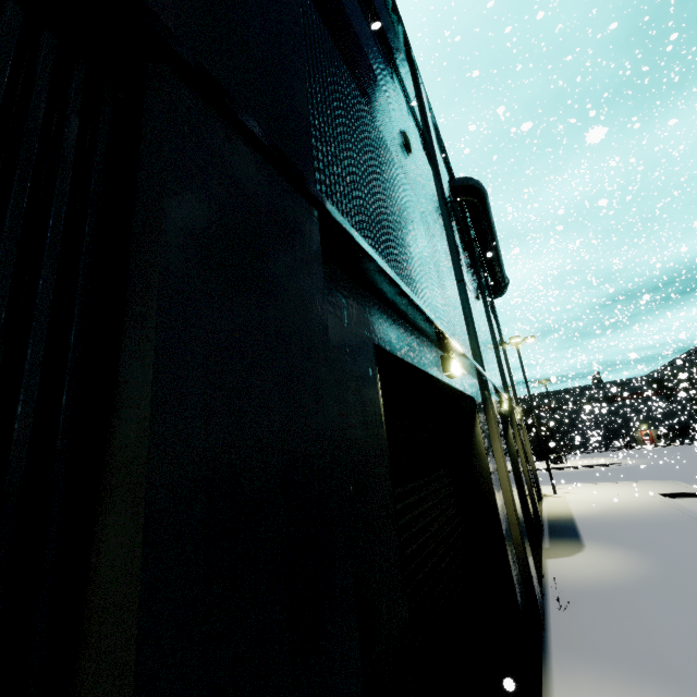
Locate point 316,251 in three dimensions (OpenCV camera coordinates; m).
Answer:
(-0.17, -0.51, 1.82)

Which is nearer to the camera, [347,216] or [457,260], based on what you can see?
[347,216]

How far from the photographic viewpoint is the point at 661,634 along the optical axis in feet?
19.9

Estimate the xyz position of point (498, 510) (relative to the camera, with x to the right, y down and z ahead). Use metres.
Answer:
(2.76, 2.98, 6.43)

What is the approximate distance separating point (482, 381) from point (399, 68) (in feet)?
26.2

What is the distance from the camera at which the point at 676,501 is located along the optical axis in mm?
16969

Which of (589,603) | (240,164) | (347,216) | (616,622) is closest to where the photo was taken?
(240,164)

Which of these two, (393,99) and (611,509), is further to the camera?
(611,509)

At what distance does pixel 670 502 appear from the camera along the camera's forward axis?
15555 millimetres

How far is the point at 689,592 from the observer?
740 centimetres

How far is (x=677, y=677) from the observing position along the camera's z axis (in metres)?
5.00

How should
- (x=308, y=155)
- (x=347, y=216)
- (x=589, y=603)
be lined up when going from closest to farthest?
1. (x=308, y=155)
2. (x=347, y=216)
3. (x=589, y=603)

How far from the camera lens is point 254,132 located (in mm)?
1455

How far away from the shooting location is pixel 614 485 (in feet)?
72.2

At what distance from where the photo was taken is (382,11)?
8.41 m

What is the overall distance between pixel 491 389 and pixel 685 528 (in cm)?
1001

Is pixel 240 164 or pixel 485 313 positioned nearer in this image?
pixel 240 164

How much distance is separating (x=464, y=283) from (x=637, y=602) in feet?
25.3

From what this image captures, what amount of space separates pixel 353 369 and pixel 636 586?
10102mm

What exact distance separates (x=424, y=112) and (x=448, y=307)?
725 cm

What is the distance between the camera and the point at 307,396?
1440 millimetres

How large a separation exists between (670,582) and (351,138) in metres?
11.4

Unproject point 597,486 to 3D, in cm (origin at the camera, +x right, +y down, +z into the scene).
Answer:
(1597, 884, 2236)
